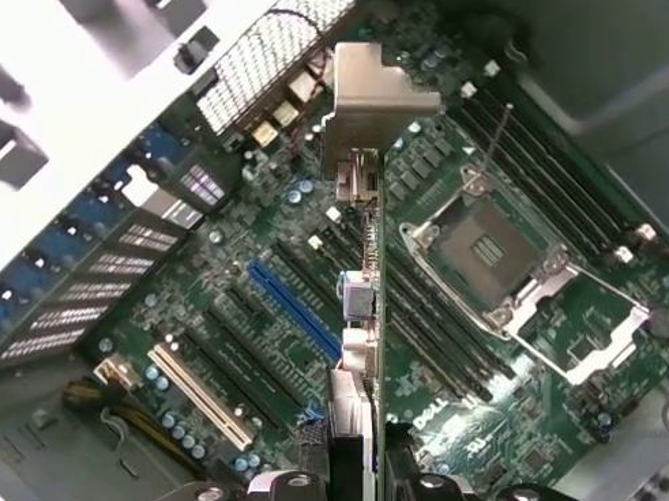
(1) From where the camera sits, does the processor socket at pixel x=503, y=259 lie nearer than the gpu at pixel x=356, y=403? Answer in JSON.
Solution: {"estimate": false}
(2) distance the gpu at pixel x=356, y=403 and the processor socket at pixel x=503, y=259
[inches] Answer in JSON.
Solution: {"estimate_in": 9.3}
(3) the camera and the spot at x=300, y=255 more than 7 inches apart? Answer in JSON.
Solution: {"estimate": true}
(4) Estimate the camera's range to the spot at x=123, y=338. [inches] Answer in JSON.
Solution: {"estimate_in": 13.5}
(5) What is the distance between the camera and the spot at x=269, y=51, in inches? Answer in JSON.
Solution: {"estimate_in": 10.9}
(6) Distance of the spot at x=173, y=11 relative to the spot at x=271, y=257, in inches? Answer in JSON.
Solution: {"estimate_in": 6.5}
(7) What's the 3D distance the spot at x=300, y=255 to the spot at x=269, y=51, in inches? Answer in JSON.
Solution: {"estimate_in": 5.0}
